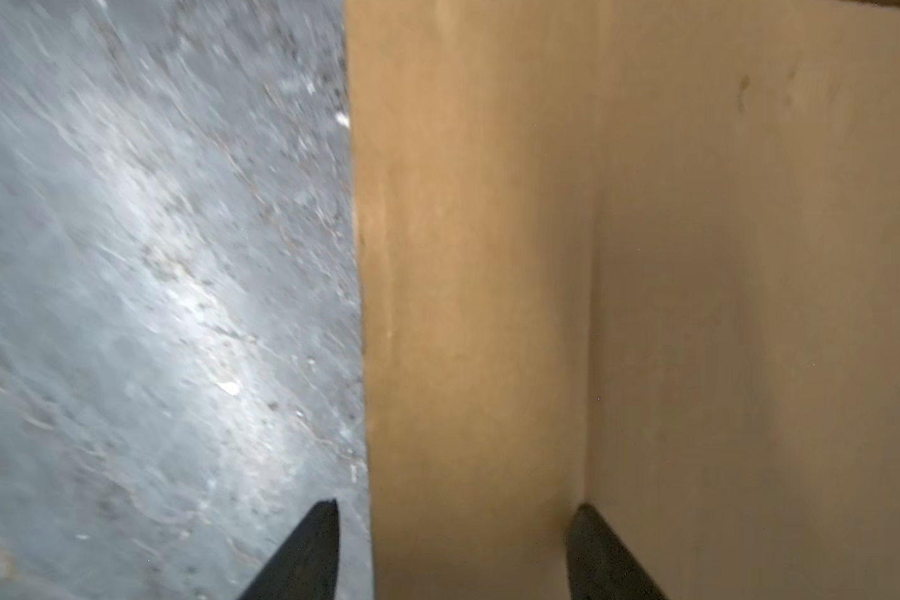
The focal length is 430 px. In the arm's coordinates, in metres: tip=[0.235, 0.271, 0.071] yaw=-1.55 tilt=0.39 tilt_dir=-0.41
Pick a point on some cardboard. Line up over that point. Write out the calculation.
Cardboard: pixel (810, 128)
Spot straight below the gripper: (419, 408)
Gap right in the picture ≈ 0.096 m
Gap up in the picture ≈ 0.084 m
Picture right, in the arm's axes = (cos(yaw), sin(yaw)) = (cos(-1.55), sin(-1.55)) = (0.021, -1.000)
Picture up, in the arm's axes = (-sin(yaw), cos(yaw)) = (1.000, 0.021)
Move = gap right × picture right + gap up × picture up = 0.096 × (0.021, -1.000) + 0.084 × (1.000, 0.021) = (0.086, -0.094) m
New position = tip + move = (0.235, 0.271) + (0.086, -0.094) = (0.321, 0.177) m
Length of the move = √(0.086² + (-0.094)²) = 0.127 m
Already lined up (within 0.02 m)? 0.127 ≥ 0.02, so no
